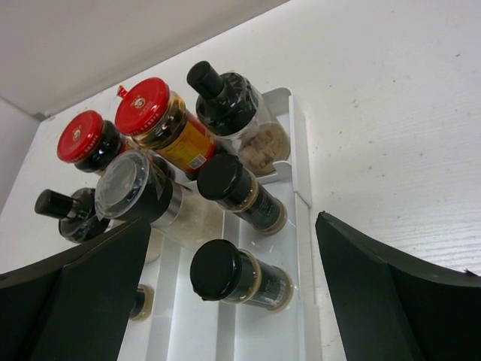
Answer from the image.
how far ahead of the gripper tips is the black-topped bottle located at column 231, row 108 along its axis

13.6 centimeters

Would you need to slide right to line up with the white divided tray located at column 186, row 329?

no

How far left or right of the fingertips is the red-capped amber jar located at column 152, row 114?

left 7.6 centimeters

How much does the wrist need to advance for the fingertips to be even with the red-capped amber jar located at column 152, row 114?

14.1 centimeters

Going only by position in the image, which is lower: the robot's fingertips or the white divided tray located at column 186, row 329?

the white divided tray located at column 186, row 329

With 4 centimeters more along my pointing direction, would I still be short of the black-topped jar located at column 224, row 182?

yes

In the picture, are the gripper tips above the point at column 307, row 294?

yes

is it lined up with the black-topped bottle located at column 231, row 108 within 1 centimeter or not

no

